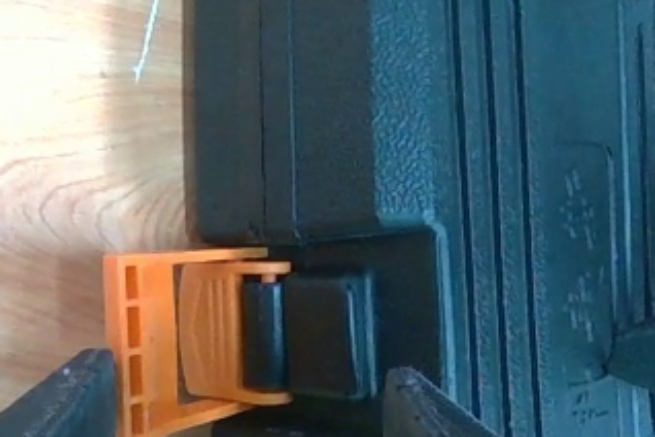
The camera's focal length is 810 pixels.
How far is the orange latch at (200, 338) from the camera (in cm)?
17.1
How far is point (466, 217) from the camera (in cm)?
16.1
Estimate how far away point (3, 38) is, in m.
0.165
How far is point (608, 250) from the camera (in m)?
0.200
